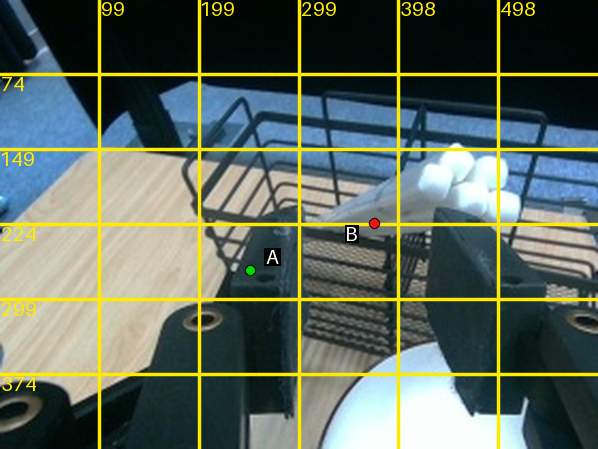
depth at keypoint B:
0.16 m
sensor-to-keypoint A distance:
0.08 m
